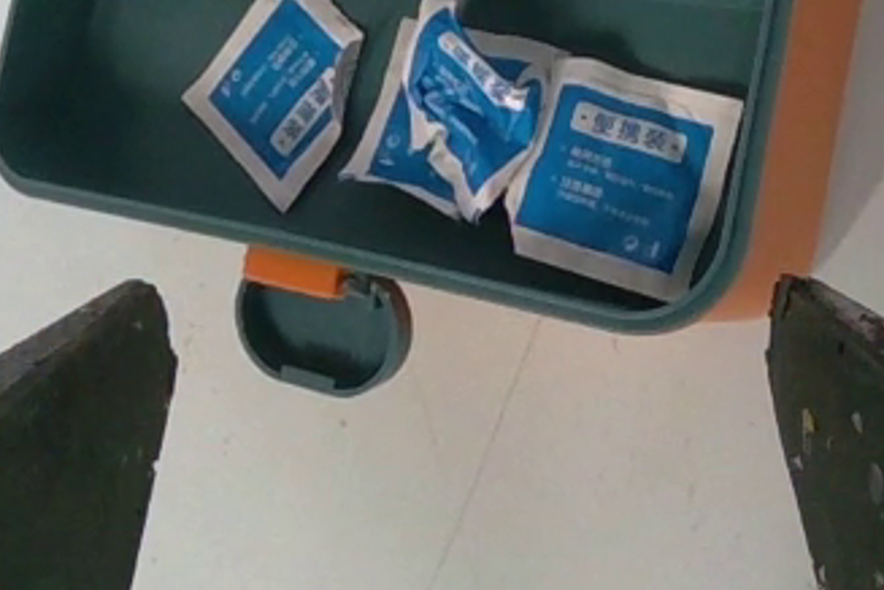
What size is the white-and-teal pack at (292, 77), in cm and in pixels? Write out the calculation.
True size ≈ 4.9 cm
Edges: (233, 152), (342, 14)
Size in pixels = √((342 - 233)² + (152 - 14)²) = 176 px
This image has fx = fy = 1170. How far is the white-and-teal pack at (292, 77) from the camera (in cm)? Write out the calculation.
Depth = focal length · true size / size in pixels = 1170 · 4.9 / 176 = 32.6 cm
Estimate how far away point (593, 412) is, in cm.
37.6
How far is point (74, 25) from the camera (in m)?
0.341
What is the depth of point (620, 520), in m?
0.369
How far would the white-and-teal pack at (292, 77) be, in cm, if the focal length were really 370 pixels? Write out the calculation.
Depth = focal length · true size / size in pixels = 370 · 4.9 / 176 = 10.3 cm
